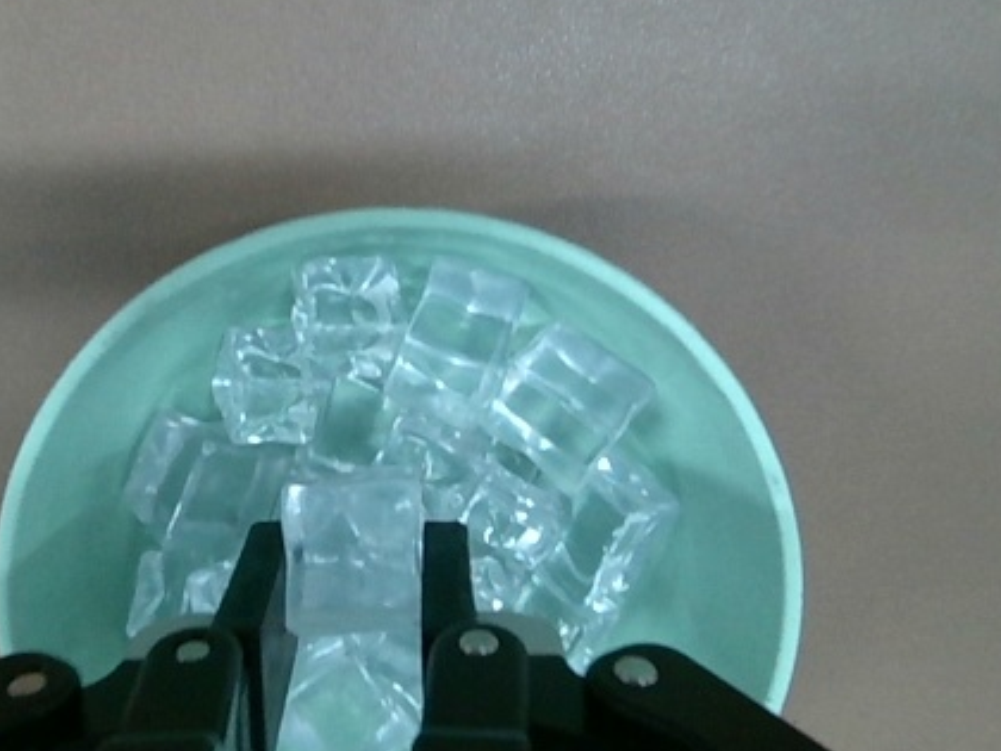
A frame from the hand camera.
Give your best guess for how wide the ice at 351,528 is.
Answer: around 0.022 meters
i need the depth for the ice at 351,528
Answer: around 0.155 meters
